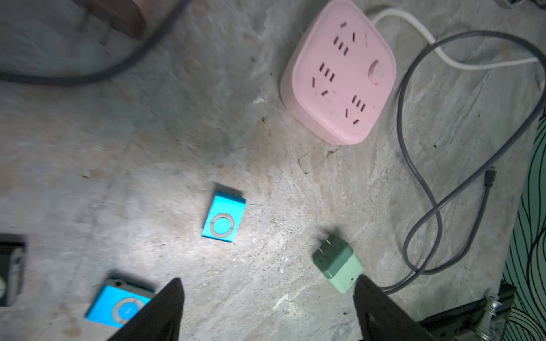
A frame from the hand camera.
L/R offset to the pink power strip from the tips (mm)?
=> 62 mm right.
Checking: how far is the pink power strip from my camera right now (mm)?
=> 168 mm.
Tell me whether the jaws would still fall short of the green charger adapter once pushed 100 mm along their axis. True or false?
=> False.
